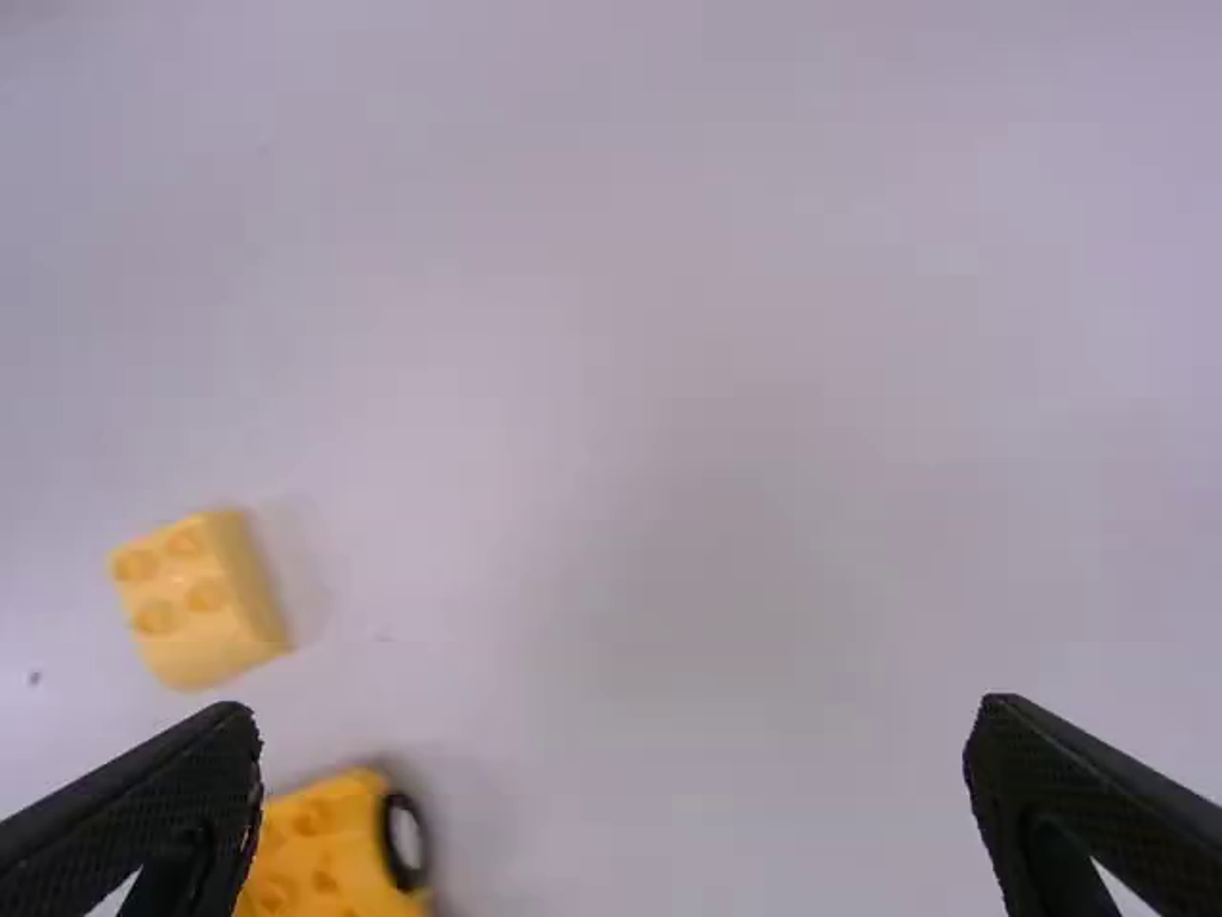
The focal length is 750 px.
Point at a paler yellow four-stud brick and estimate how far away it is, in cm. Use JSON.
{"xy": [205, 621], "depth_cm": 21.7}
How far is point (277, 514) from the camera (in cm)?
23.7
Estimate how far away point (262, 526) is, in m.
0.24
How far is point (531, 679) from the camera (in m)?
0.23
